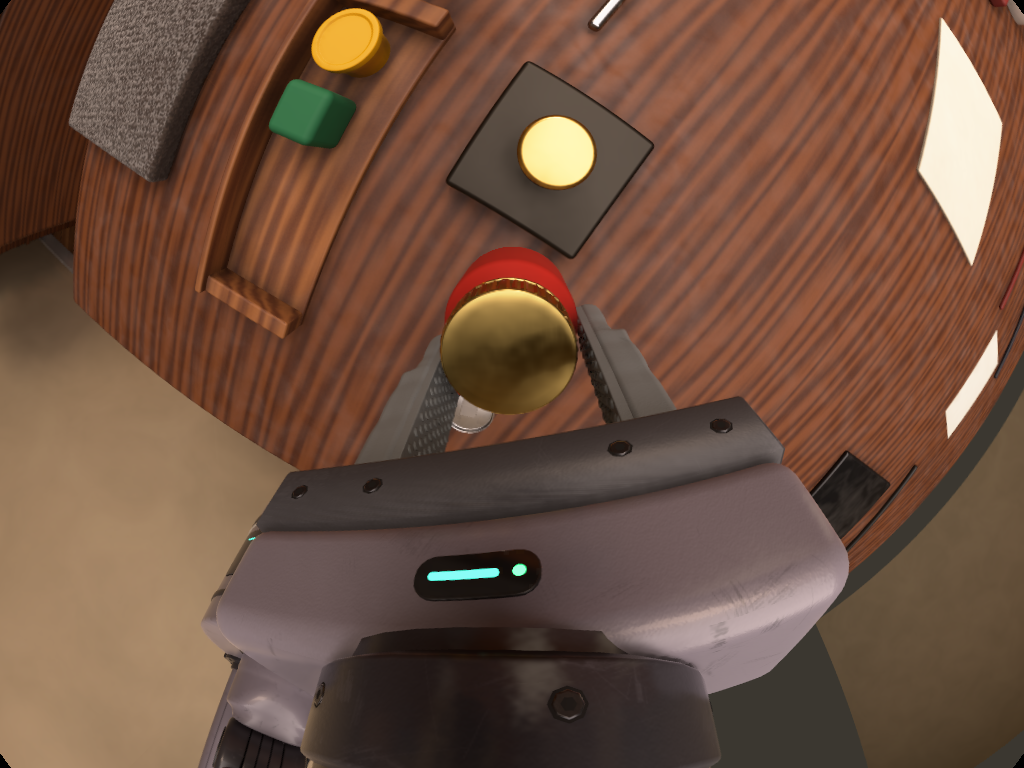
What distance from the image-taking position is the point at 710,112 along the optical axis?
26.0cm

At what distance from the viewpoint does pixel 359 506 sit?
0.226ft

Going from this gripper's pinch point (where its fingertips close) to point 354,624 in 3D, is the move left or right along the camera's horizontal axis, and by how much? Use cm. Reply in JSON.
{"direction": "left", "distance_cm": 2.6}

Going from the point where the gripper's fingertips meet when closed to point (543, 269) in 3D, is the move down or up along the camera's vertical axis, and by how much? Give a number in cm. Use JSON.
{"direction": "up", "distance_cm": 2.7}

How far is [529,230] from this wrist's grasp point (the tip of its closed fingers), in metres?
0.158

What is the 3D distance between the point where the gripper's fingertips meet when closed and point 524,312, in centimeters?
5.5

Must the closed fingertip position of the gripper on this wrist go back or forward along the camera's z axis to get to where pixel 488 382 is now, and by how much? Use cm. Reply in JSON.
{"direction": "back", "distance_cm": 4.2}

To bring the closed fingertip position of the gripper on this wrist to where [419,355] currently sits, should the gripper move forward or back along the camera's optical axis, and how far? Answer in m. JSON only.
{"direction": "forward", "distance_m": 0.205}

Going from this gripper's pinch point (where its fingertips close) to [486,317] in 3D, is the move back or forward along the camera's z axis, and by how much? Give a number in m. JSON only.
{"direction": "back", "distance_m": 0.054}

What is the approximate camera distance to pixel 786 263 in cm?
32.5

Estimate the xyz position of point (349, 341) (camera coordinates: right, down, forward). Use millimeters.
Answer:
(-175, -46, 383)

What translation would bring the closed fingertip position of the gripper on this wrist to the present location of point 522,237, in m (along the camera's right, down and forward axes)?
(0.007, -0.113, 0.146)

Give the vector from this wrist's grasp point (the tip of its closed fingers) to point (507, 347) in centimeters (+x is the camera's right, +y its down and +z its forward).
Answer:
(-0.4, 0.8, -4.9)

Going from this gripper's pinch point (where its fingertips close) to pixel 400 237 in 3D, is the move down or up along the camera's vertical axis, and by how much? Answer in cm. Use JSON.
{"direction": "up", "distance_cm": 11.8}

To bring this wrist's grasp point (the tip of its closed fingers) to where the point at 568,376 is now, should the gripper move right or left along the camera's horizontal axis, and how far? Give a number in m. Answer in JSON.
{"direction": "right", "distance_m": 0.018}

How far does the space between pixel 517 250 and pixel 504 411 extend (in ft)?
0.265

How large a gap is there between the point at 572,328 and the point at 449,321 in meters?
0.044

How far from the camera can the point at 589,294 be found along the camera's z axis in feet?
1.165

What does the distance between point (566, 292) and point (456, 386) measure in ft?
0.199

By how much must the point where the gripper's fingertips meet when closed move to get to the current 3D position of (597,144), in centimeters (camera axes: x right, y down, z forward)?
(6.7, -17.4, 7.7)
